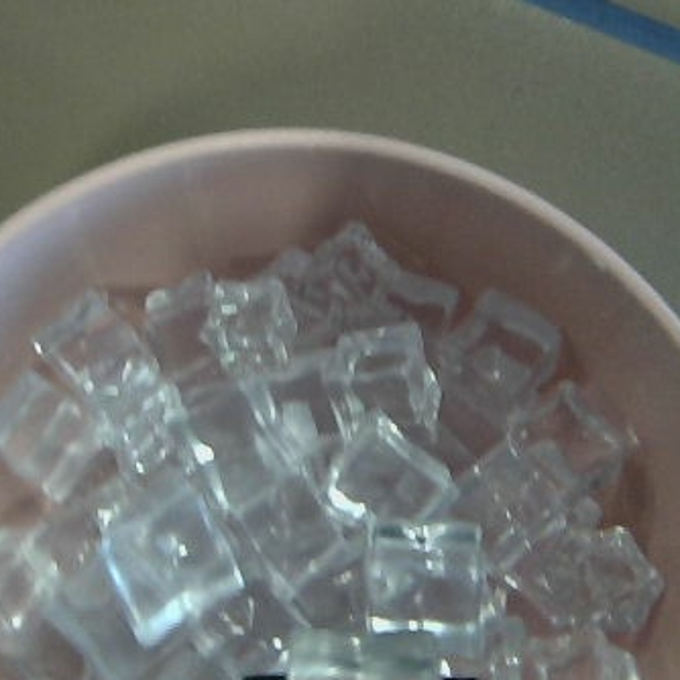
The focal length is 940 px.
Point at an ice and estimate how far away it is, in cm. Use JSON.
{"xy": [426, 573], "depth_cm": 23.6}
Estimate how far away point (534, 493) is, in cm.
23.8
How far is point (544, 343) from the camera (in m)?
0.240
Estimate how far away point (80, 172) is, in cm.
30.9
